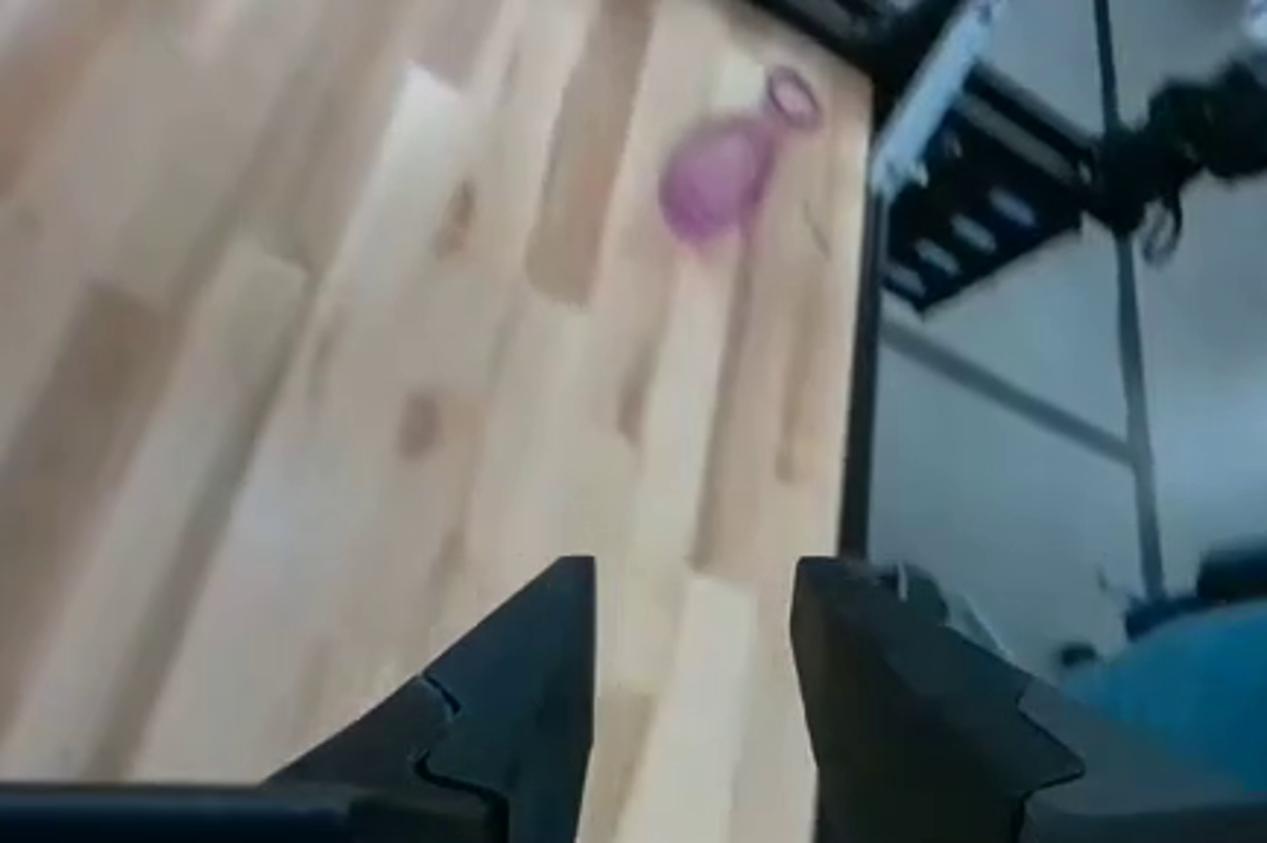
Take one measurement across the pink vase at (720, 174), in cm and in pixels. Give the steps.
Real size ≈ 11.2 cm
Edge pixels: (670, 225), (808, 86)
Size in pixels = √((808 − 670)² + (225 − 86)²) = 196 px
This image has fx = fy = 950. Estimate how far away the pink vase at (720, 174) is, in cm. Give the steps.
Depth = focal length × real size ÷ size in pixels = 950 × 11.2 ÷ 196 = 54.3 cm
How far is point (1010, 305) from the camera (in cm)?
221.7
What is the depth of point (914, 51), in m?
0.700
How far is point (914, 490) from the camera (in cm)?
182.8
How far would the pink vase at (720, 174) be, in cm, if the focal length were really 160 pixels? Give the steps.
Depth = focal length × real size ÷ size in pixels = 160 × 11.2 ÷ 196 = 9.1 cm
